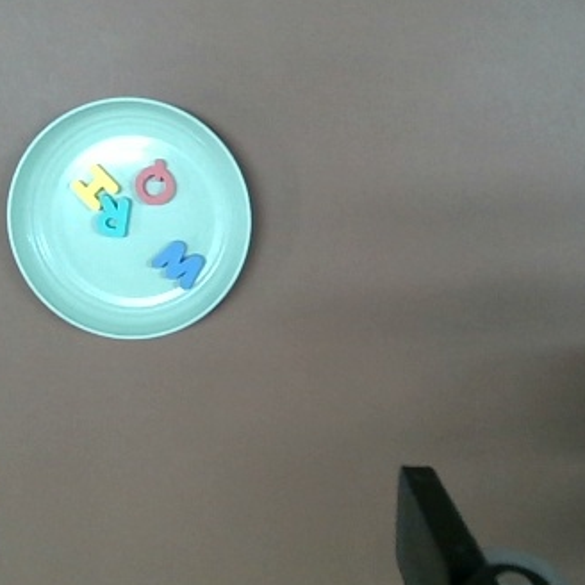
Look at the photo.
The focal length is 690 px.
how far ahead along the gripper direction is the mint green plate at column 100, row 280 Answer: 42.9 cm
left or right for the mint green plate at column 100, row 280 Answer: left
